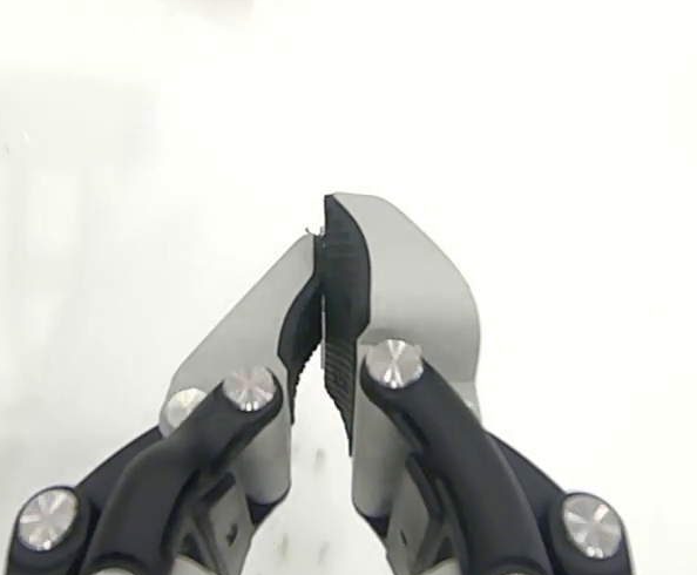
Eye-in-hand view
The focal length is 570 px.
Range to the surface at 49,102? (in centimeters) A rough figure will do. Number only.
21
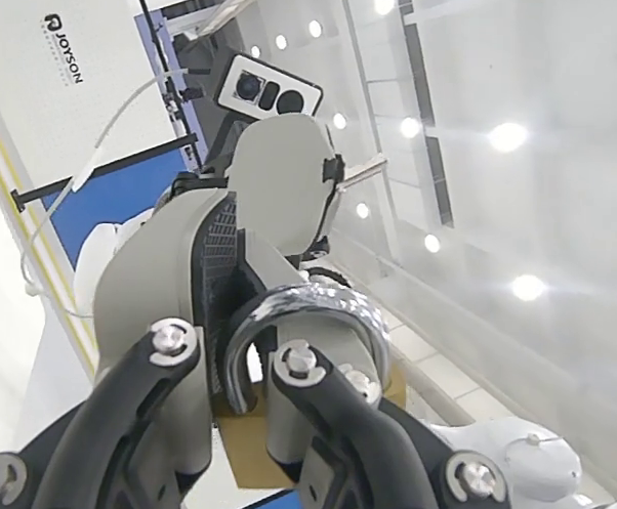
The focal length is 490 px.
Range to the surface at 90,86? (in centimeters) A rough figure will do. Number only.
263
